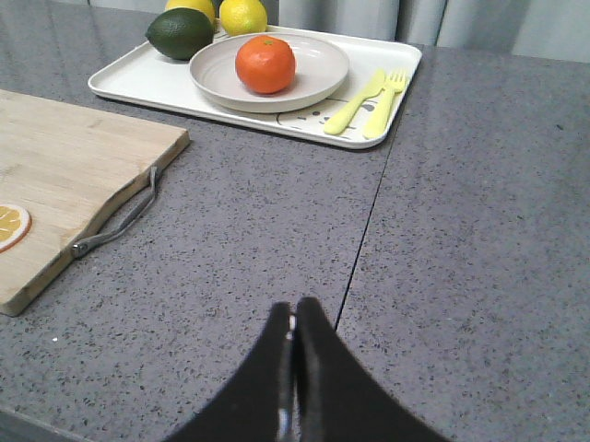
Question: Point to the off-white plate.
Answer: (319, 78)

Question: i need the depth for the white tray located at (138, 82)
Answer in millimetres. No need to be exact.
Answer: Approx. 588 mm.

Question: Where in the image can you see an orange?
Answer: (265, 63)

